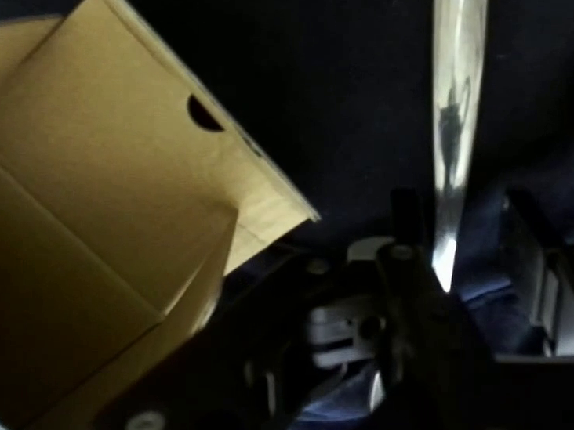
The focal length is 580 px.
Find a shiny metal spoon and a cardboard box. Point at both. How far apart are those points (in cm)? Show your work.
Shiny metal spoon: pixel (469, 4), depth ≈ 16.0 cm
Cardboard box: pixel (57, 211), depth ≈ 17.6 cm
Difference across the image ≈ 13.6 cm
Depth difference = 17.6 − 16.0 = 1.6 cm
Total distance = √(difference across the image² + depth difference²) = √(13.6² + 1.6²) = 13.7 cm
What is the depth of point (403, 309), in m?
0.098
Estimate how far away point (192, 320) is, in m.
0.143
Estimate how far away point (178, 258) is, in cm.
17.9
